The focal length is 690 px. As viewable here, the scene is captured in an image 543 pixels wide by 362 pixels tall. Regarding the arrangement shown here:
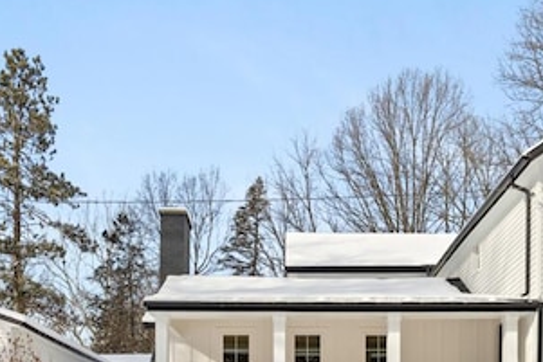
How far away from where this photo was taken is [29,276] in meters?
24.5

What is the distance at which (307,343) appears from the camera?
48.0 feet

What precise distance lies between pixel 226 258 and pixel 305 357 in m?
20.6

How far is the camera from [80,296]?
31.4m

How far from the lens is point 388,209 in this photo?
31.1 meters

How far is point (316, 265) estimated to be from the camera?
20037mm

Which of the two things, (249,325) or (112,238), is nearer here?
(249,325)

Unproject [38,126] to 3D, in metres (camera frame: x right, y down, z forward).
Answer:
(-8.22, -1.88, 25.20)

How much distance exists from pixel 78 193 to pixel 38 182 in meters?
1.47

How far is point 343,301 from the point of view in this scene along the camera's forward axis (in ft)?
41.6

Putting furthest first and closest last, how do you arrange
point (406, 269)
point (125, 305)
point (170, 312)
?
point (125, 305)
point (406, 269)
point (170, 312)

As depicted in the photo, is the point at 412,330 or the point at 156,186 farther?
the point at 156,186

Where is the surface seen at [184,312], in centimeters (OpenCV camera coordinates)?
(-158, 242, 1267)

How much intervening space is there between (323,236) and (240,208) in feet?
43.7

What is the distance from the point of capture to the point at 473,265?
16202 mm

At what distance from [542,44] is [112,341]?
2133 cm

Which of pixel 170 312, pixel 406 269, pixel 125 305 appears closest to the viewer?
pixel 170 312

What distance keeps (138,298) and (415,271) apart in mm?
16512

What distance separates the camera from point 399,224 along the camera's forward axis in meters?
30.6

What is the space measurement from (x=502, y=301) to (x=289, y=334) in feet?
15.0

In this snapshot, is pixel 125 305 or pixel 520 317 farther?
pixel 125 305

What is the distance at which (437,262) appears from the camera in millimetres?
19523

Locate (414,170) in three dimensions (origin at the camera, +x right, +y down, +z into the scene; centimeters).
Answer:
(642, -47, 3106)
